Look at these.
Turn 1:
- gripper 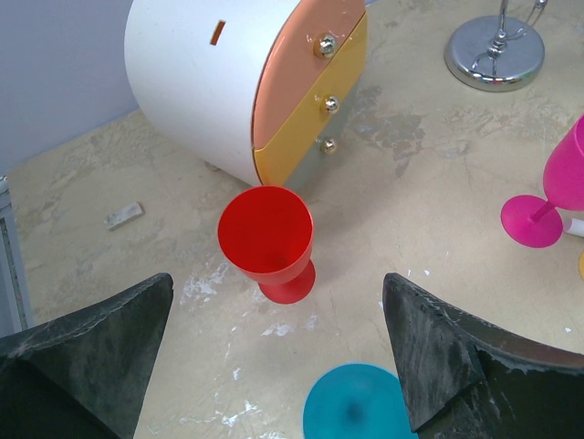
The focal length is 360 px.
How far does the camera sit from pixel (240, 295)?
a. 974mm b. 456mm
b
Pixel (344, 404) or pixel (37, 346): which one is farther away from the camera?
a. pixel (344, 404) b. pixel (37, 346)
a
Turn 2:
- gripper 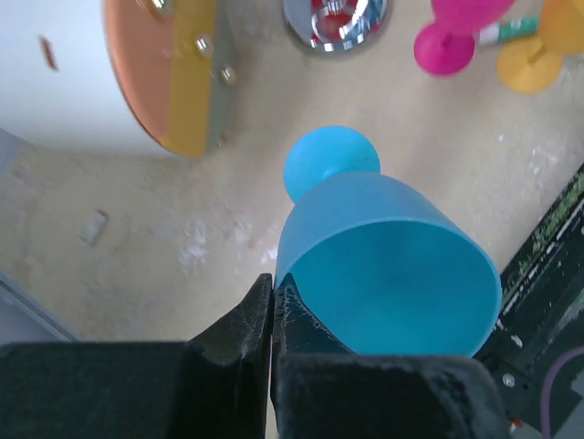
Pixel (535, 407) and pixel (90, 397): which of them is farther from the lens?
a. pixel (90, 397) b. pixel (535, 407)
b
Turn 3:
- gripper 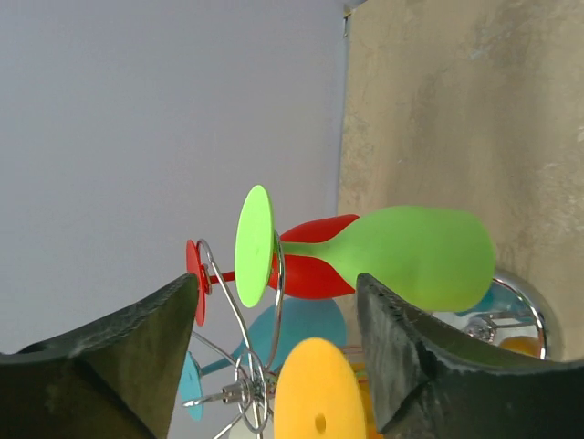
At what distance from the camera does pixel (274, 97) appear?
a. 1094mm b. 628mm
b
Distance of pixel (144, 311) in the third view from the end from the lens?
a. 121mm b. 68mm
a
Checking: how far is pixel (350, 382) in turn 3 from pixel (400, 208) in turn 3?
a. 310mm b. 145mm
b
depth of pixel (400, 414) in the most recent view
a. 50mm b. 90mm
b
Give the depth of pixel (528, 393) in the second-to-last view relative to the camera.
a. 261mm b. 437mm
b
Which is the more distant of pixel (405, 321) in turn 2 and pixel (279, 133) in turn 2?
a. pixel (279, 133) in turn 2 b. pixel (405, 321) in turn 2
a
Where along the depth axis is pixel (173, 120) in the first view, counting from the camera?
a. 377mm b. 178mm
a
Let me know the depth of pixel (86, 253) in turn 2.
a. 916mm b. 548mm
b
